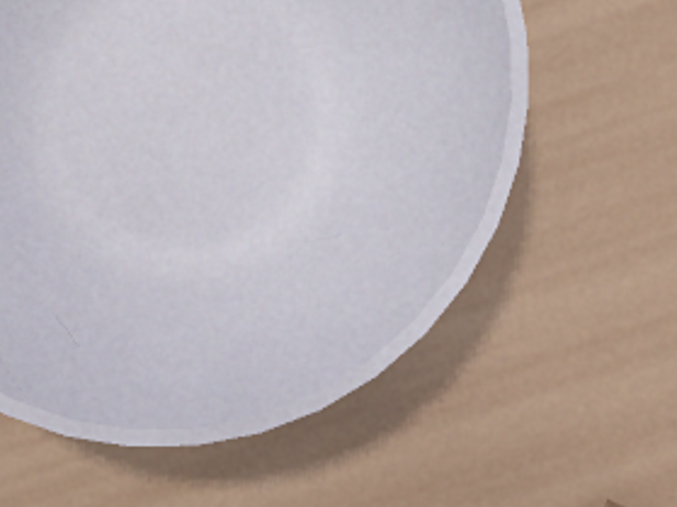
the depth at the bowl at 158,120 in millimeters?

The bowl at 158,120 sits about 202mm away.

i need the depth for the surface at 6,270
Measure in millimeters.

Around 190mm.

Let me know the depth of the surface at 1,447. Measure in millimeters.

I'd say 201mm.

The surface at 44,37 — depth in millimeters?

The depth is 202mm.

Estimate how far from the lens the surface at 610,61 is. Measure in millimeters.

The depth is 208mm.

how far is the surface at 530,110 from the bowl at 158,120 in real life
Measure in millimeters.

Roughly 80mm in a straight line.

